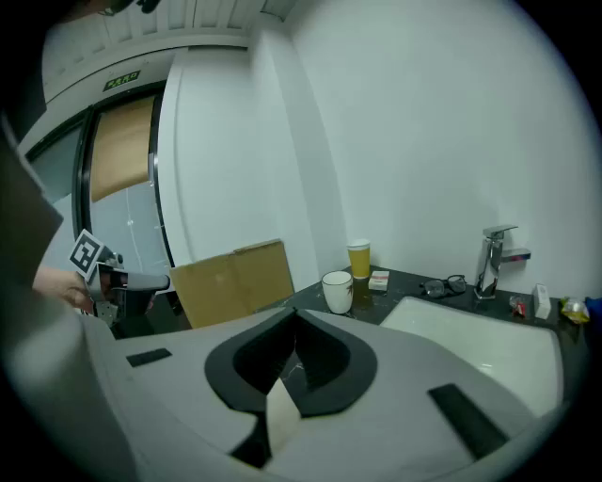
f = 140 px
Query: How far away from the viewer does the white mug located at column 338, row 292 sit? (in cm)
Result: 31.6 centimeters
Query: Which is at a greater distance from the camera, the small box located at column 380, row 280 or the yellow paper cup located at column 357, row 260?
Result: the yellow paper cup
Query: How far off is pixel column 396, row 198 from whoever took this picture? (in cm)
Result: 41.8 centimeters
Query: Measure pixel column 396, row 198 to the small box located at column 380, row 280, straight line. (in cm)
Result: 28.0 centimeters
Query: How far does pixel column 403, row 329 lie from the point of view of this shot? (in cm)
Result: 25.1 centimeters
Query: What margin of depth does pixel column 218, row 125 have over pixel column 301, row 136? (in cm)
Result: 10.6 centimeters
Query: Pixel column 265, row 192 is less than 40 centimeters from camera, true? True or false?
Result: false
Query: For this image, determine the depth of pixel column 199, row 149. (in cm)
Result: 59.3 centimeters
